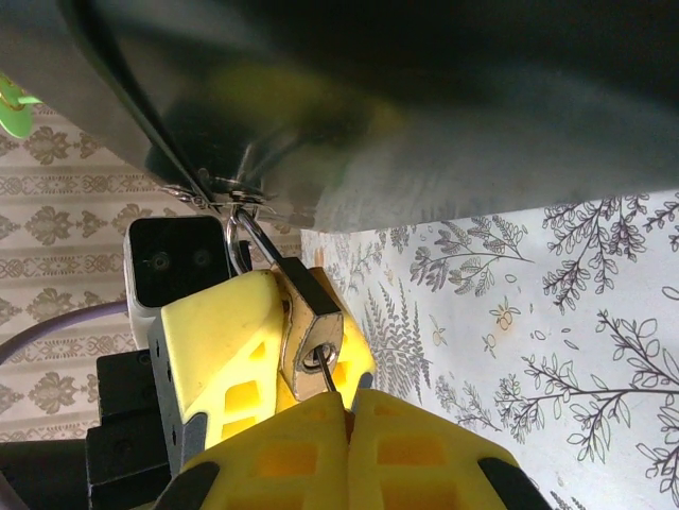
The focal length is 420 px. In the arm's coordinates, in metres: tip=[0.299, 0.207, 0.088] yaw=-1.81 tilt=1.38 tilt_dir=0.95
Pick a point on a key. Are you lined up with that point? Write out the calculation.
Key: pixel (326, 370)
Going straight down, the gripper lands at: (627, 380)
Gap right in the image ≈ -0.017 m
Gap up in the image ≈ 0.005 m
Image right, in the arm's axes = (cos(yaw), sin(yaw)) = (cos(-1.81), sin(-1.81)) = (-0.237, -0.972)
Image up, in the arm's axes = (-sin(yaw), cos(yaw)) = (0.972, -0.237)
Move = gap right × image right + gap up × image up = -0.017 × (-0.237, -0.972) + 0.005 × (0.972, -0.237) = (0.009, 0.015) m
Target = tip + move = (0.299, 0.207) + (0.009, 0.015) = (0.308, 0.222) m
Length of the move = √(0.009² + 0.015²) = 0.017 m
Lined up (within 0.02 m)? 0.017 < 0.02, so yes
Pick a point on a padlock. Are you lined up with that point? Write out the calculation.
Padlock: pixel (313, 335)
Going straight down, the gripper lands at: (627, 380)
Gap right in the image ≈ -0.008 m
Gap up in the image ≈ 0.017 m
Image right, in the arm's axes = (cos(yaw), sin(yaw)) = (cos(-1.81), sin(-1.81)) = (-0.237, -0.972)
Image up, in the arm's axes = (-sin(yaw), cos(yaw)) = (0.972, -0.237)
Move = gap right × image right + gap up × image up = -0.008 × (-0.237, -0.972) + 0.017 × (0.972, -0.237) = (0.018, 0.004) m
Target = tip + move = (0.299, 0.207) + (0.018, 0.004) = (0.317, 0.211) m
Length of the move = √(0.018² + 0.004²) = 0.018 m
Lined up (within 0.02 m)? 0.018 < 0.02, so yes
